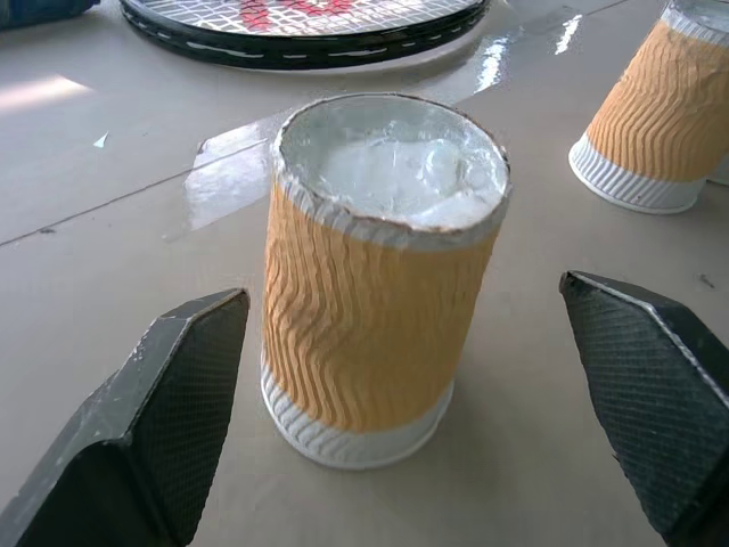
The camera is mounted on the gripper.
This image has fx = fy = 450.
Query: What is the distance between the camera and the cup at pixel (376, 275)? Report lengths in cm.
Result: Maybe 9.1 cm.
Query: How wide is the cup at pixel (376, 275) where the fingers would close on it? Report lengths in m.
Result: Around 0.052 m, I'd say.
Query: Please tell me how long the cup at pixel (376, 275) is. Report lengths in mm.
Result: Looks like 100 mm.
